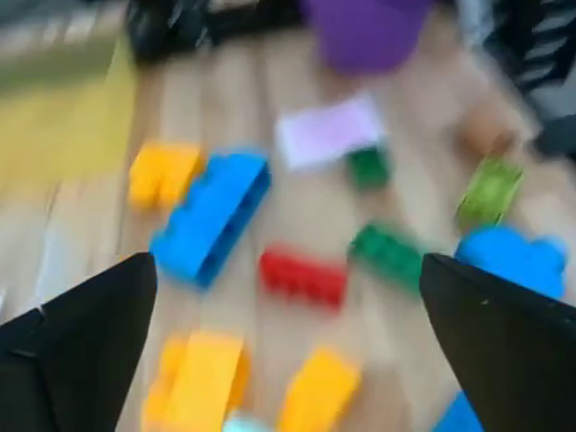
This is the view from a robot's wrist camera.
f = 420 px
If a lamp at the camera lit two equally pale objects, which would get more light, the yellow brick at pixel (325, 380) or the pink-backed card at pixel (320, 133)?
the yellow brick

Starting at the middle of the photo, does the path to the blue brick at pixel (195, 241) head away from or towards the right border?
away from

If this photo were rotated 180 degrees, which would then sit nearer the bottom edge, the yellow brick at pixel (325, 380) or the blue brick at pixel (195, 241)?
the blue brick

Which of the image's two halves, right or left, should you print if you want the blue brick at pixel (195, 241) out of the print?
right

Assuming they are the same real size, which would fill more of this camera's frame, the pink-backed card at pixel (320, 133) or the yellow brick at pixel (325, 380)?
the yellow brick

